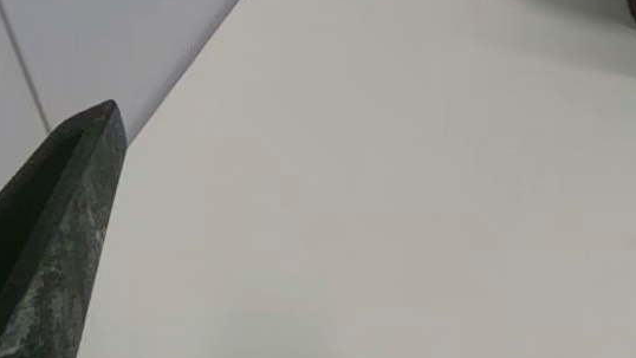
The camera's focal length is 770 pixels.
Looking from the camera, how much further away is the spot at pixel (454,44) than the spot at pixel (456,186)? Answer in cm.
8.3

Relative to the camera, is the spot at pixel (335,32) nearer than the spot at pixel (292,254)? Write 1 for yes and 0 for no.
0

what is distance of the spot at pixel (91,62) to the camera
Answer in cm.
38.2

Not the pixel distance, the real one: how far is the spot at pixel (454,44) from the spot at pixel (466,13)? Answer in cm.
3.5

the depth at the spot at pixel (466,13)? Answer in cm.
50.5

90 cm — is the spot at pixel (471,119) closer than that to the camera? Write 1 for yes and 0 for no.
1

